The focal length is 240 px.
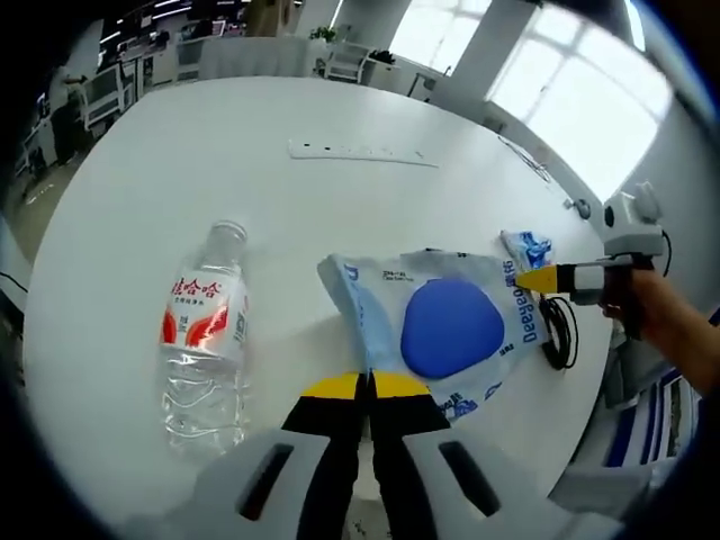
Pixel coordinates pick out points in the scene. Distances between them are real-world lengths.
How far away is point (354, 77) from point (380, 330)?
11.035ft

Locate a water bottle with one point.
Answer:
(206, 326)

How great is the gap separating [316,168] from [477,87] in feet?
9.61

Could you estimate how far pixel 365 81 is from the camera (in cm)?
247.0

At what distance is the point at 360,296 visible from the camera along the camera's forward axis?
0.13 meters

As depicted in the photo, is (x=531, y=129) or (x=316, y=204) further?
(x=531, y=129)

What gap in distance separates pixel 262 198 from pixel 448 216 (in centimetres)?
25.5

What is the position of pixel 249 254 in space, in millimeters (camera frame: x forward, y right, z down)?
(195, -106, -11)

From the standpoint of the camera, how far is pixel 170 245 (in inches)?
6.63

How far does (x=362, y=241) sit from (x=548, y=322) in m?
0.28

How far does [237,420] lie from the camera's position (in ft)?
0.39

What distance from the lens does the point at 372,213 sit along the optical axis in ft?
0.92

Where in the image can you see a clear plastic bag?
(450, 326)

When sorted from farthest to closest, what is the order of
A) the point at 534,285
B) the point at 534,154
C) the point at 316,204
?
the point at 534,154, the point at 316,204, the point at 534,285

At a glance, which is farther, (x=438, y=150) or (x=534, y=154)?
(x=534, y=154)

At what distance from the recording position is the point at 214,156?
25.3 centimetres

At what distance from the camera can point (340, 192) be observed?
0.924ft

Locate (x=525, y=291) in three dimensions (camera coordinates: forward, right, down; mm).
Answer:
(205, 165, 25)

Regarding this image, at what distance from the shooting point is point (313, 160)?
0.31 metres

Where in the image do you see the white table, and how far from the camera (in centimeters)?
(225, 169), 24.7 centimeters

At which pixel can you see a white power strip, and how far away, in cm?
(360, 152), 36.2 cm
